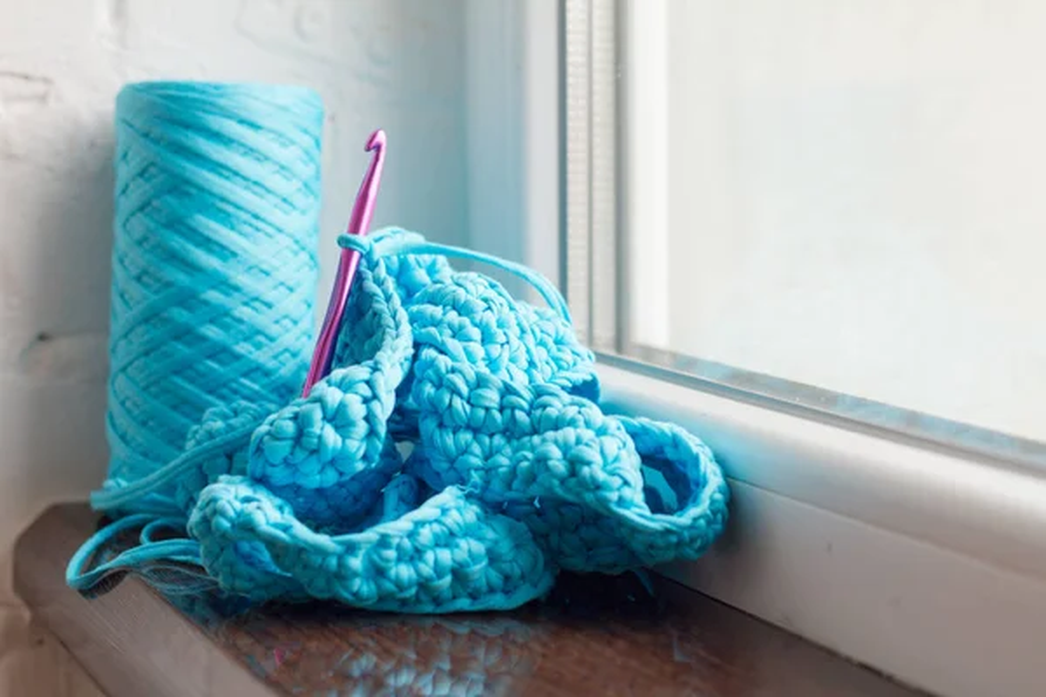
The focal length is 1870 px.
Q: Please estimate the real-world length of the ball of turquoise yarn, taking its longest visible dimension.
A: I'd guess 20.1cm.
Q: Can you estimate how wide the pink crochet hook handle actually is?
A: I'd say 0.6cm.
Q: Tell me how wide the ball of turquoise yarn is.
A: About 10.0cm, judging by the image.
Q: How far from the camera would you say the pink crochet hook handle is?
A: Approximately 83.7cm.
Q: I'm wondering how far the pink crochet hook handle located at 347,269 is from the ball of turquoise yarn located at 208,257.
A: About 9.7cm.
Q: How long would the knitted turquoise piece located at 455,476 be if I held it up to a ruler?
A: close to 25.1cm
